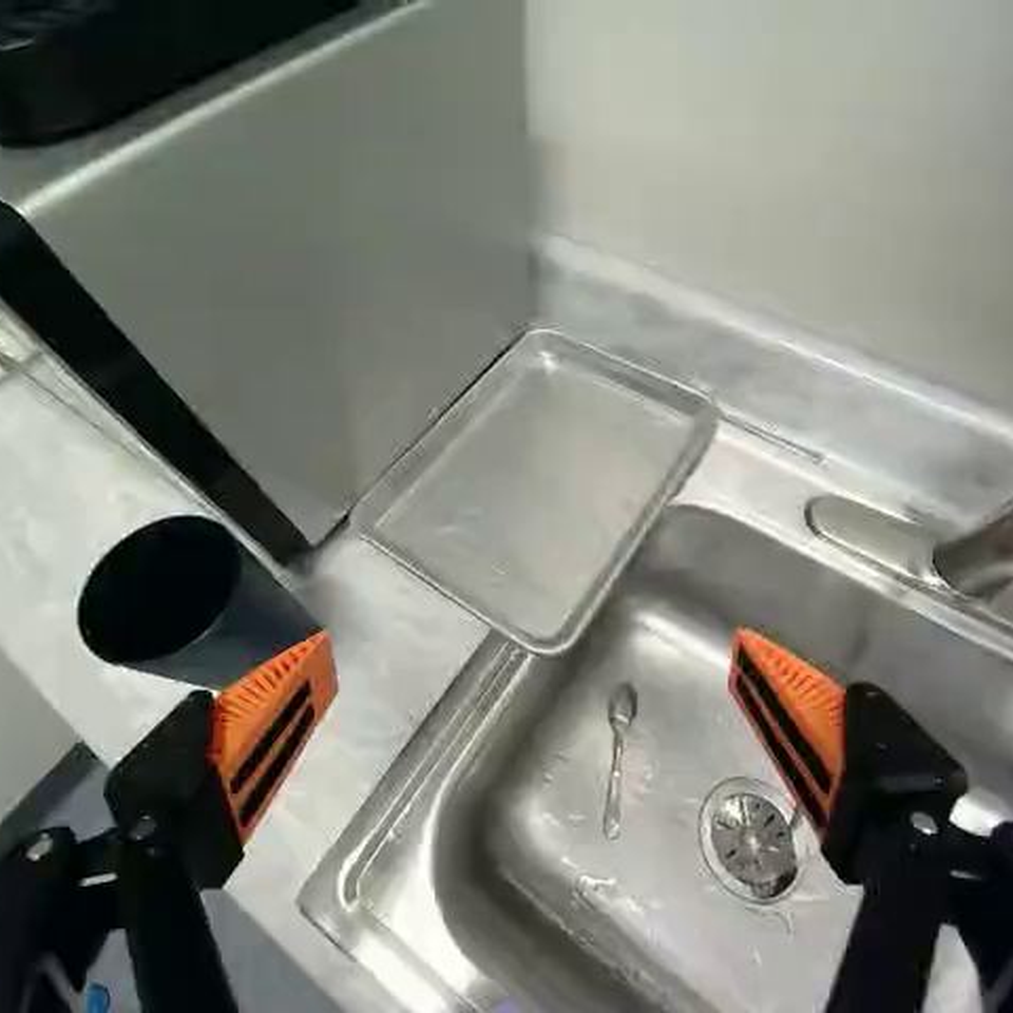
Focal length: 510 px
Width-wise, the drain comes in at 100 millimeters.
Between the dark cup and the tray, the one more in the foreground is the dark cup.
